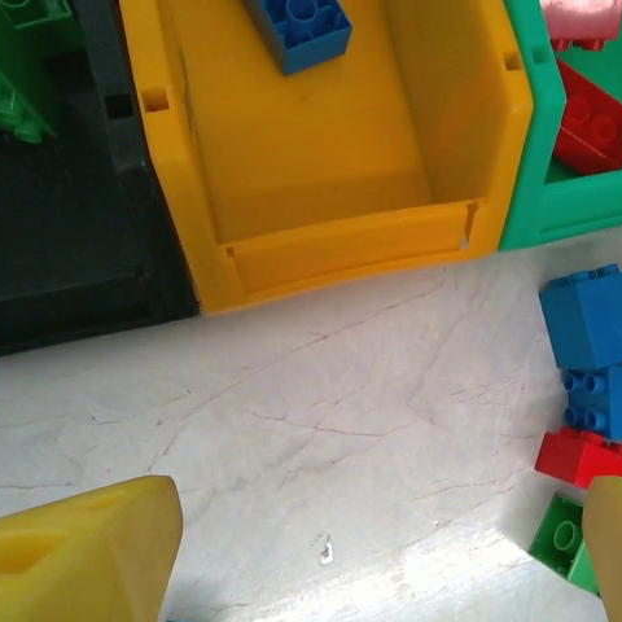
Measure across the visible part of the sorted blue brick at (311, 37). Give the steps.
Physical span ~ 3.8 cm
Edges: (262, 37), (350, 37)
Span in pixels = 350 - 262 = 88 px
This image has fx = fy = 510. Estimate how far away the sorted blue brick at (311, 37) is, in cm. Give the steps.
Distance = focal length * physical span / span in pixels = 510 * 3.8 / 88 = 22.0 cm
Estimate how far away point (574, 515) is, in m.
0.229
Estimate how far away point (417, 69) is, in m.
0.224
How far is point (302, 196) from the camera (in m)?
0.225
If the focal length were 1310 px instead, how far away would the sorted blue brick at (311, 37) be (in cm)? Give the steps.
Distance = focal length * physical span / span in pixels = 1310 * 3.8 / 88 = 56.6 cm
